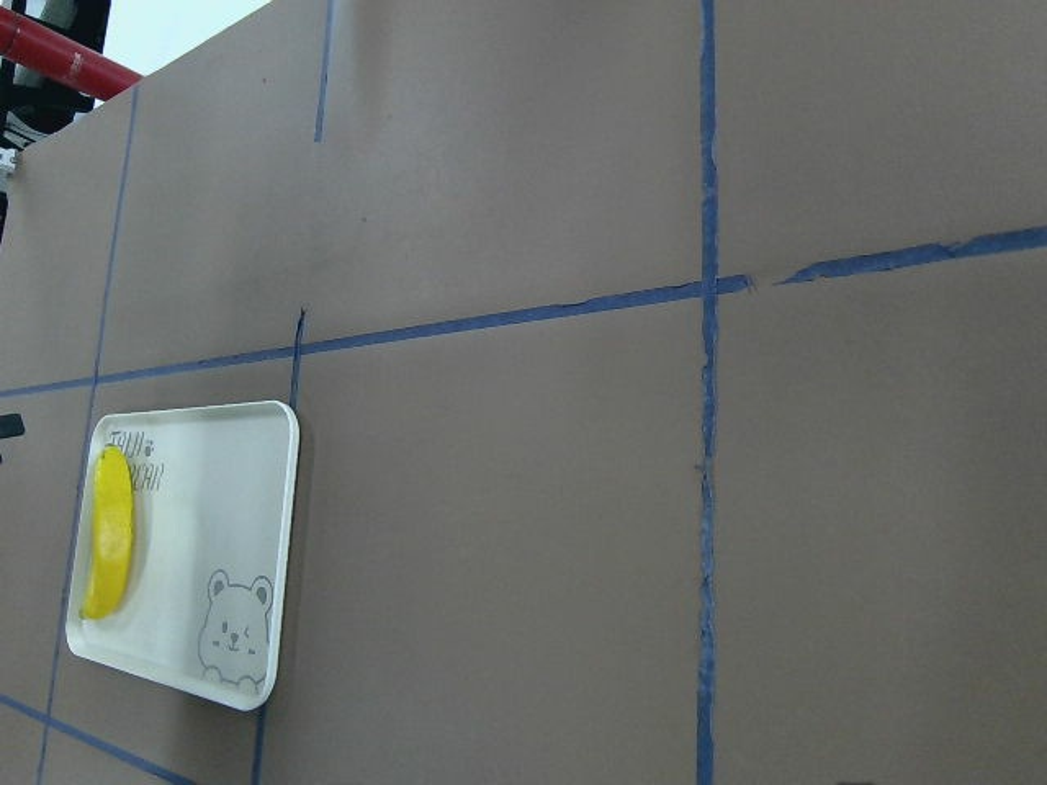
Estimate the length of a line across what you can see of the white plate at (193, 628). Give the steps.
Real size ≈ 26.8 cm
Edge pixels: (167, 684), (194, 409)
Apparent size = sqrt((194 - 167)^2 + (684 - 409)^2) = 276 px
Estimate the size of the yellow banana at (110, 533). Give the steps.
Real size ≈ 17.8 cm
Edge pixels: (103, 615), (119, 449)
Apparent size = sqrt((119 - 103)^2 + (615 - 449)^2) = 167 px
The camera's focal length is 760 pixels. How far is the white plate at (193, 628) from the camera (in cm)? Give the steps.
Depth = focal length * real size / apparent size = 760 * 26.8 / 276 = 73.8 cm
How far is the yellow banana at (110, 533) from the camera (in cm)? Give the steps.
Depth = focal length * real size / apparent size = 760 * 17.8 / 167 = 81.0 cm
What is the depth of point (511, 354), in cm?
54.3
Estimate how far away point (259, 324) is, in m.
0.74
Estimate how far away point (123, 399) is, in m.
0.88
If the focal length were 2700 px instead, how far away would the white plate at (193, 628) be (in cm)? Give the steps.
Depth = focal length * real size / apparent size = 2700 * 26.8 / 276 = 262.2 cm
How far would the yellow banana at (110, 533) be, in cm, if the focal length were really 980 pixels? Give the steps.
Depth = focal length * real size / apparent size = 980 * 17.8 / 167 = 104.5 cm
